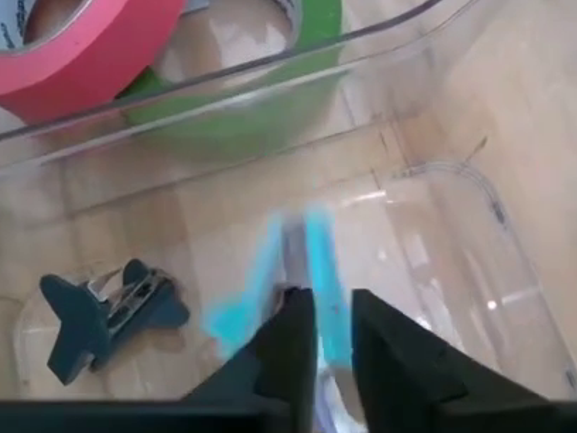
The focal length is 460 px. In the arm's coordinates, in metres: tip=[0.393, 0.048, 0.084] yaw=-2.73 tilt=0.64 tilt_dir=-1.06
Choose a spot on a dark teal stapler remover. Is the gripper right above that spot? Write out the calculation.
Dark teal stapler remover: at (106, 321)
Where the gripper would land: (334, 339)
Error right in the picture: about -0.078 m
Error up in the picture: about 0.004 m
Picture right, in the arm's axes = (cos(yaw), sin(yaw)) = (cos(-2.73), sin(-2.73)) = (-0.916, -0.400)
Picture up, in the arm's axes = (-sin(yaw), cos(yaw)) = (0.400, -0.916)
Move = error right * picture right + error up * picture up = -0.078 * (-0.916, -0.400) + 0.004 * (0.400, -0.916) = (0.073, 0.028) m
New position = tip + move = (0.393, 0.048) + (0.073, 0.028) = (0.466, 0.076) m
Distance to move = sqrt(0.073^2 + 0.028^2) = 0.078 m
Lined up (within 0.02 m)? 0.078 >= 0.02, so no
